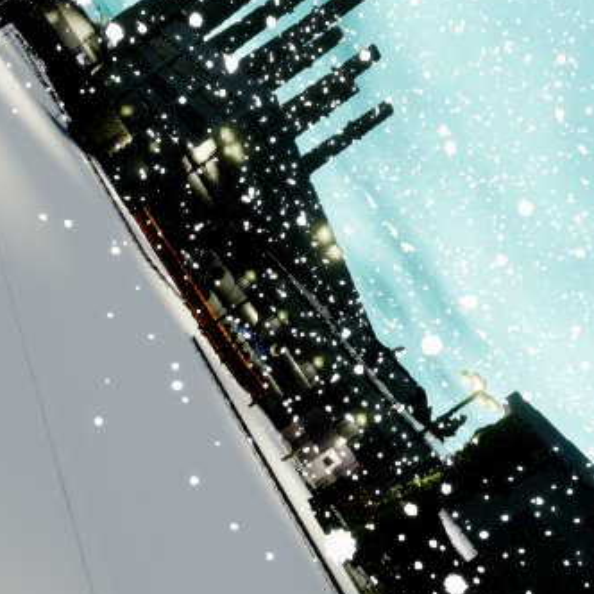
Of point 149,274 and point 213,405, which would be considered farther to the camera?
point 149,274

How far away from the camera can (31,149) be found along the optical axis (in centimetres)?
2212

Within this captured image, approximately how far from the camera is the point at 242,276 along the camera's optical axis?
169ft

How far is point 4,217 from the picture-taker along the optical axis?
484 inches

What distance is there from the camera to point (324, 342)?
43820mm

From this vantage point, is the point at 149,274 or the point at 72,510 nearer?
the point at 72,510

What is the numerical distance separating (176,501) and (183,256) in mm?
38097

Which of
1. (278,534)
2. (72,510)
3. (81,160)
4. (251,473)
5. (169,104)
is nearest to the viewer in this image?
(72,510)

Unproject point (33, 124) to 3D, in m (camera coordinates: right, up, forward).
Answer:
(-12.41, 7.88, 27.80)

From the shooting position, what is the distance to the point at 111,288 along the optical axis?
18227 mm

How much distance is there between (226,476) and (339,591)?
7.29 metres

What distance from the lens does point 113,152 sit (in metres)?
49.7

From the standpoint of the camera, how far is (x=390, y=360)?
4426cm

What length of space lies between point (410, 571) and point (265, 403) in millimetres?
14727

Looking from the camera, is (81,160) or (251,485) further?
(81,160)

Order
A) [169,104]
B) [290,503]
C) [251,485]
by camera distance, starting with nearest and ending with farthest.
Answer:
[251,485] < [290,503] < [169,104]

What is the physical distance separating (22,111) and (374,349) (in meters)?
28.9

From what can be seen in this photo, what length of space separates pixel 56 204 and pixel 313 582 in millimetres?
14671

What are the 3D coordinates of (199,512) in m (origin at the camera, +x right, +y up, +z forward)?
(-1.94, -4.29, 10.79)

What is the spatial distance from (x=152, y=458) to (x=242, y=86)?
4621 centimetres

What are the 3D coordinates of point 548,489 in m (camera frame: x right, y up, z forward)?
(10.44, -8.09, 23.29)

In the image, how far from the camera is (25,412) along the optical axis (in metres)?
6.37

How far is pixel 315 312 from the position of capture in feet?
150
